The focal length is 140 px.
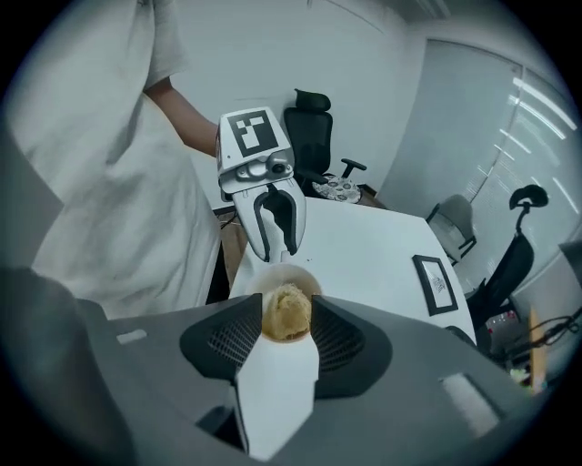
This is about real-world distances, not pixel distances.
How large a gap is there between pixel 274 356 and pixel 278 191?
23.5 centimetres

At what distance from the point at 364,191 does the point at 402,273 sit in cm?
220.9

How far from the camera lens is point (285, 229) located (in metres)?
0.202

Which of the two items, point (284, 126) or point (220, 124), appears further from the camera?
point (284, 126)

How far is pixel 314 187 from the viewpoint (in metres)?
1.055

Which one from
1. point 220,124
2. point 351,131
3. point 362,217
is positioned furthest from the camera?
point 351,131

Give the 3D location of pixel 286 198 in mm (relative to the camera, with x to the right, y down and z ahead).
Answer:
(-3, -43, 195)

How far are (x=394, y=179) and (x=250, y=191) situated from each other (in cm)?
215.7

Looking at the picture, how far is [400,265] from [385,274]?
6.2cm

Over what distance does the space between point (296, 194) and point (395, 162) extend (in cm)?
212.1

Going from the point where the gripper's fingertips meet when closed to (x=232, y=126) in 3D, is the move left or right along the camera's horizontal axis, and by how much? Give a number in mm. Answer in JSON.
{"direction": "left", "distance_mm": 55}

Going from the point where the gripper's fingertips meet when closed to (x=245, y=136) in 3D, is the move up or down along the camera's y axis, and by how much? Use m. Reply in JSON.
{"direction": "up", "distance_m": 0.157}

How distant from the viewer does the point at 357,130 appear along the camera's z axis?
1.220 m

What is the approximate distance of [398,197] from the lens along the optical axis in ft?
5.114

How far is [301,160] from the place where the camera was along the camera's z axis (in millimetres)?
1058

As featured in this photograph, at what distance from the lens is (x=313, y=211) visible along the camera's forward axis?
0.370 metres

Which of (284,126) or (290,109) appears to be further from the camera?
(284,126)

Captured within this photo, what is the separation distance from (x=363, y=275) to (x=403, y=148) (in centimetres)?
205.5

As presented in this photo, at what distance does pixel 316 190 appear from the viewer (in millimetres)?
1030

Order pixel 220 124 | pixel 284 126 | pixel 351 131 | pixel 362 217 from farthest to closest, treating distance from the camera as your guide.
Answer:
pixel 351 131
pixel 284 126
pixel 362 217
pixel 220 124

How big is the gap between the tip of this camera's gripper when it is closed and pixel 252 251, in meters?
0.174

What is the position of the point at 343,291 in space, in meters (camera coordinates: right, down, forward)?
(0.098, 0.114, 0.225)

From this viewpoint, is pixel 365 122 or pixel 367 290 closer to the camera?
pixel 367 290

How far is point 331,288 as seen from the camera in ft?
0.748

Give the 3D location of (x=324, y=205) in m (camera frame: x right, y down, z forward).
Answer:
(0.103, -0.069, 0.394)

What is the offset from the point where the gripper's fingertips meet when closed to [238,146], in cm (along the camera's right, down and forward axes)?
(-4.8, -14.3, 2.7)

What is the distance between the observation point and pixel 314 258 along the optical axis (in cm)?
27.0
